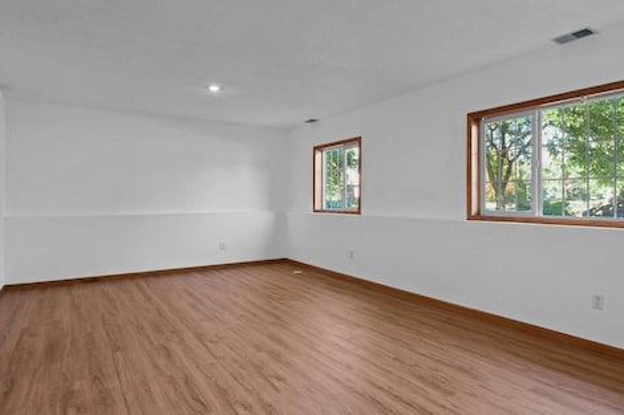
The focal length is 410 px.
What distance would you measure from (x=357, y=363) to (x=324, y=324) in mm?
947

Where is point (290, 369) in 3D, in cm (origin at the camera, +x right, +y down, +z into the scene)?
(-14, 109, 277)

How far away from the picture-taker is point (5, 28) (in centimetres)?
313

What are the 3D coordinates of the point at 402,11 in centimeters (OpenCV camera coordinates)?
(61, -131, 275)

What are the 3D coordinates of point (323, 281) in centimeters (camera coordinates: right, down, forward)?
(16, 103, 568)

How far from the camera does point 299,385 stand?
8.30 feet

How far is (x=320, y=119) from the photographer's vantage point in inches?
259

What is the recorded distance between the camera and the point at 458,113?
166 inches

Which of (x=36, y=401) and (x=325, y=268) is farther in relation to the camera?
(x=325, y=268)

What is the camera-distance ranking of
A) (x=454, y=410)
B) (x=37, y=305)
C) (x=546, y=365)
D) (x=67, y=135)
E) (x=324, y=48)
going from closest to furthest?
(x=454, y=410) < (x=546, y=365) < (x=324, y=48) < (x=37, y=305) < (x=67, y=135)

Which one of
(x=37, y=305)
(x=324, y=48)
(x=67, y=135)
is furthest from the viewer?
(x=67, y=135)

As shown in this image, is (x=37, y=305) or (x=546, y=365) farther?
(x=37, y=305)

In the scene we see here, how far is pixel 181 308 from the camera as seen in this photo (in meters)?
4.32

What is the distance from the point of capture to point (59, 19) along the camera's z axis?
2.94 meters

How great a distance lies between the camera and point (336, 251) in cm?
604

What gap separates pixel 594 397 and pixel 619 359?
2.53 feet

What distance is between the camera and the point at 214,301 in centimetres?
459

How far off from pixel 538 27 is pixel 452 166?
1.60 m

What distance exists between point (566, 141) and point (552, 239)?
85cm

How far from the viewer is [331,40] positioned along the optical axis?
3.28m

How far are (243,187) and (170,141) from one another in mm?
1404

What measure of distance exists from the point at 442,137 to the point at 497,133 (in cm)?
58

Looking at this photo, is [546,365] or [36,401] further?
[546,365]
